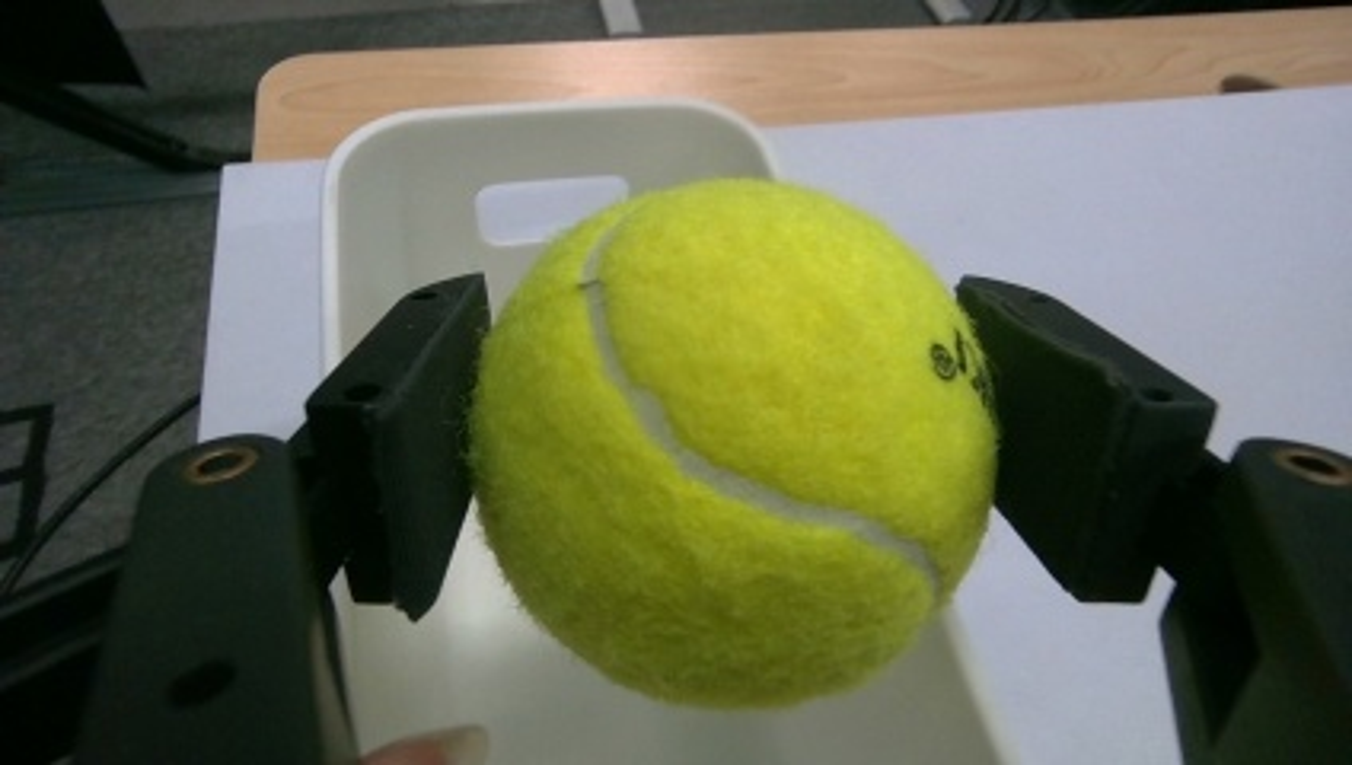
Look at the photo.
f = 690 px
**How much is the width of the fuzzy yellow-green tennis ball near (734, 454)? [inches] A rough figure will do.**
2 in.

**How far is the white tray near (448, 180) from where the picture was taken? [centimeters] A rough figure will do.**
17 cm.

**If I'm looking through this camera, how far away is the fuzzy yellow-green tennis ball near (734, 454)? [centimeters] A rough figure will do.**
6 cm.

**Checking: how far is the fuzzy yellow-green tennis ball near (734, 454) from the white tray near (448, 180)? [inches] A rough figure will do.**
5 in.

